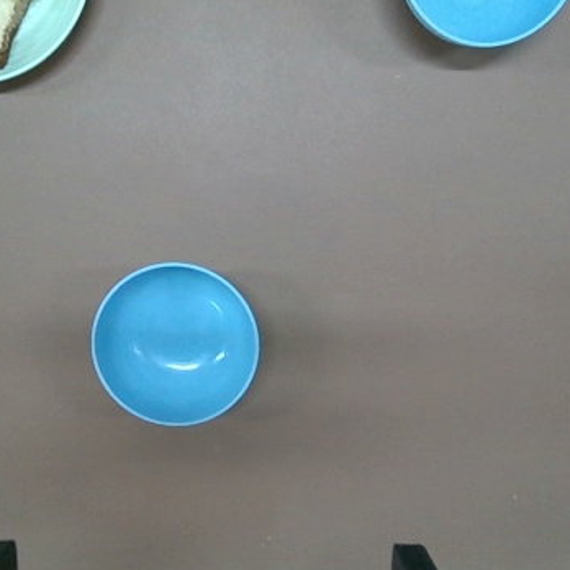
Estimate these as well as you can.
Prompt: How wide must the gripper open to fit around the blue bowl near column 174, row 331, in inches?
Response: 5.3

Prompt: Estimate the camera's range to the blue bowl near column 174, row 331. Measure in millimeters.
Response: 548

